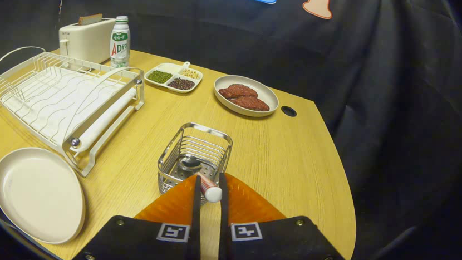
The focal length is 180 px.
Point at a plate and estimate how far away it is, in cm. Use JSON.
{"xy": [225, 80], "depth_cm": 56.9}
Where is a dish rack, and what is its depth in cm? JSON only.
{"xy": [64, 94], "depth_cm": 33.6}
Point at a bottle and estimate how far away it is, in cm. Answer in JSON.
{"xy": [121, 30], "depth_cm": 42.4}
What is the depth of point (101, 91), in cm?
38.2
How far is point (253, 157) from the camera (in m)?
0.341
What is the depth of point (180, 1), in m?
0.680
